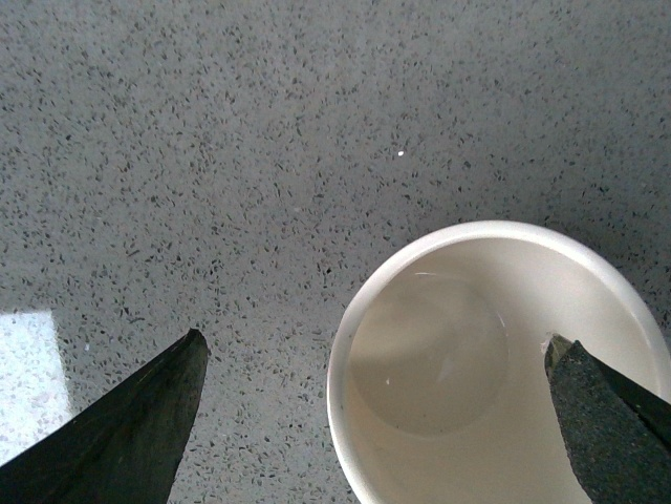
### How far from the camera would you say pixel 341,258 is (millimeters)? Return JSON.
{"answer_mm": 198}

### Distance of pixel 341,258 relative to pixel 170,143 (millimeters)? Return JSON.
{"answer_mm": 100}

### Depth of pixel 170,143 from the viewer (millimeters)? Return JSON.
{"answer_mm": 202}

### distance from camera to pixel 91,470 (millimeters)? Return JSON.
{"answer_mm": 61}

